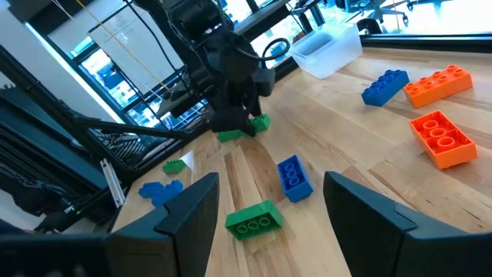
Which side edge of the image is the green block located at (250, 222) not nearer to than the blue block located at (390, 83), right or left? Answer: right
In image pixels, stepping by dx = x of the green block located at (250, 222) minus x of the blue block located at (390, 83) moves you which way, right or left? Answer: left
Cutting away the image from the bottom up, is the green block located at (250, 222) gone before the blue block located at (390, 83)? Answer: yes
